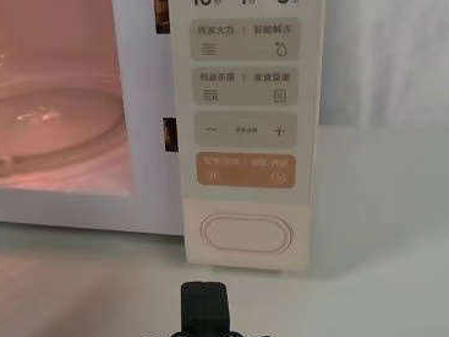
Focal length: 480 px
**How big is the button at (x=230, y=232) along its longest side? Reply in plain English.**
A ruler laid along the button at (x=230, y=232) would read about 5.7 cm.

